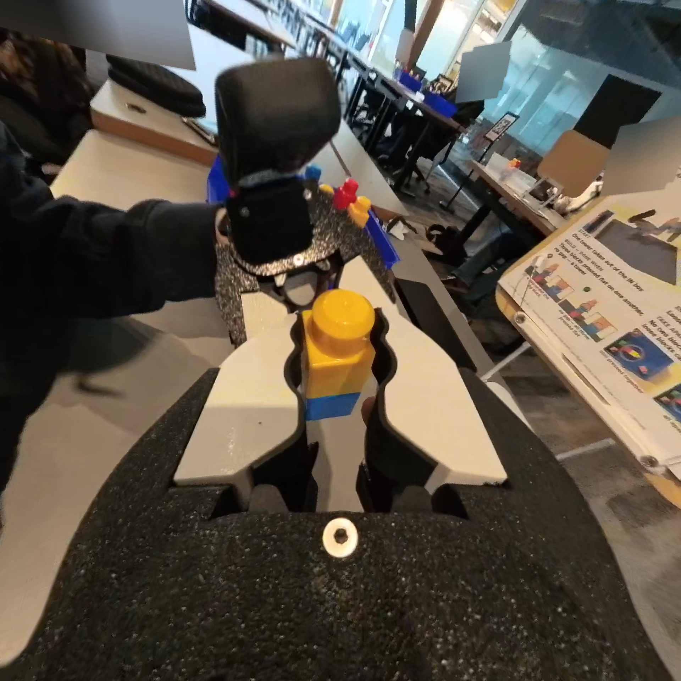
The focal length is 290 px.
Looking at this photo, what's the depth of point <153, 566>? In centimetres, please. Just the number. Answer: 4.5
Could you check if point <28, 426> is closer to the camera than 50cm? Answer: Yes
Verify: point <671, 394> has smaller depth from the camera than point <479, 362>. Answer: Yes
Roughly how far is point <539, 75> from point <28, 426> in the actual scene? In centimetres, please. Just the number. Answer: 601.1
More than 17cm between the camera and point <521, 430>? Answer: No
What's the camera's distance to point <533, 1>? In centimetres, please. Just the number. Answer: 395.8
How far is point <539, 75> from me, looking through this camera? In centimetres, please. Just the number. Answer: 391.4
Any idea how far point <479, 362> is from point <533, 1>? In centimetres, please. Just the number. Answer: 628.9
